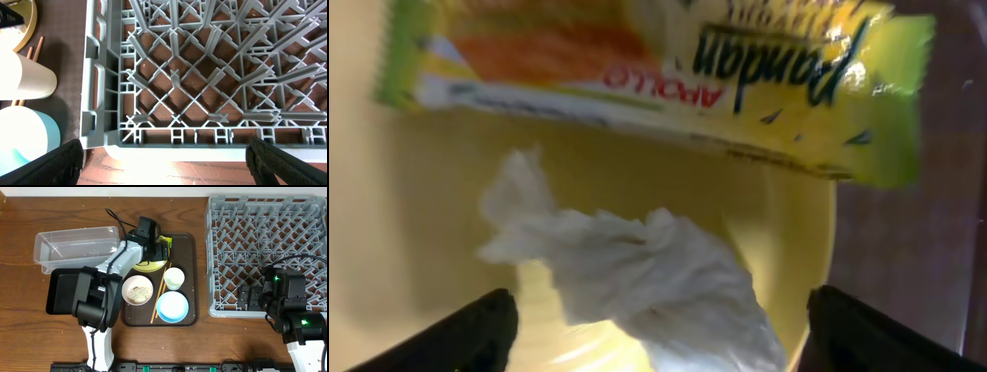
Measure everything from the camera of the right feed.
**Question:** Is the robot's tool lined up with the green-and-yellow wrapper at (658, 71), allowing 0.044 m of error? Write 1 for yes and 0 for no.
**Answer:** 0

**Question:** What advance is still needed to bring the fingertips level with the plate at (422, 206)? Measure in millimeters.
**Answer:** About 11 mm.

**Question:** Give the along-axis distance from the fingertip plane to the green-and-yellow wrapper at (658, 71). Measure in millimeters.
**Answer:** About 22 mm.

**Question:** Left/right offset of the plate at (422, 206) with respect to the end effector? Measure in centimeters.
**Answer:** 6.7 cm to the left.

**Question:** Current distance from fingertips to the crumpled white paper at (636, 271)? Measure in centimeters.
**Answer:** About 1.8 cm.

